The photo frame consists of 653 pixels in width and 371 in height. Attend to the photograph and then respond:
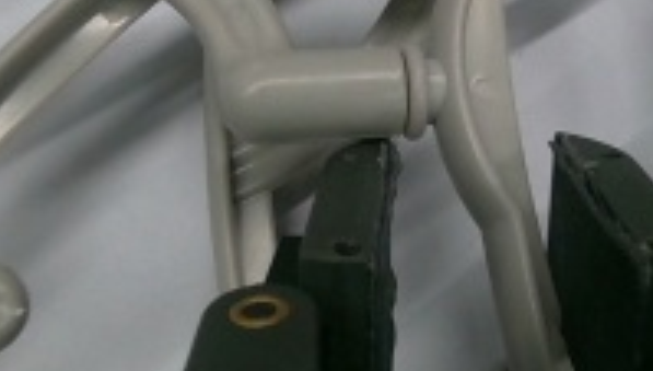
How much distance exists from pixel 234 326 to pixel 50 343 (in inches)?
2.48

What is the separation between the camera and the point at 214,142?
12.0cm

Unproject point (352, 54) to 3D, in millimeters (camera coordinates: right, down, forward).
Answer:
(4, -17, 90)

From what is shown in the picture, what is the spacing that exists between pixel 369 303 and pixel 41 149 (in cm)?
8.1

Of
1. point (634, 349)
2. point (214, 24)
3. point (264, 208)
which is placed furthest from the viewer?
point (264, 208)

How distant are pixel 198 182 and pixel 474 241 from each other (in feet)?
0.163

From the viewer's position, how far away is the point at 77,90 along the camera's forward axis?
13.3 centimetres

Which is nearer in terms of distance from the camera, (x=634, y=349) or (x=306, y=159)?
(x=634, y=349)

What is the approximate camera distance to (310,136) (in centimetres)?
8.6

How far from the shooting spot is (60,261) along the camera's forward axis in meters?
0.124

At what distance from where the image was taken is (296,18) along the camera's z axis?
0.137 metres

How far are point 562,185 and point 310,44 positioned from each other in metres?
0.065

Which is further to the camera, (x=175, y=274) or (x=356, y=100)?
(x=175, y=274)

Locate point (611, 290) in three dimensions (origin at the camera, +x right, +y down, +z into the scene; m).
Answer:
(0.030, 0.011, 0.074)

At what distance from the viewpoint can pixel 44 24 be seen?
107 millimetres

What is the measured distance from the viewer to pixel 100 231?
0.125m

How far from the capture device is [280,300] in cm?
7.2

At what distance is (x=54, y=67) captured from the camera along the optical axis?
0.109 m

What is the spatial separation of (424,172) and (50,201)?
6.5 cm

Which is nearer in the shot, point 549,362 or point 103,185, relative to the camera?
point 549,362

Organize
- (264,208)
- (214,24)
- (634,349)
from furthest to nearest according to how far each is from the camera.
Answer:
1. (264,208)
2. (214,24)
3. (634,349)

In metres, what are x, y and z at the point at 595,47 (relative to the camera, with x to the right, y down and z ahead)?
(0.054, -0.028, 0.137)

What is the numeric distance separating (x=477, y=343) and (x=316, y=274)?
2.23 inches
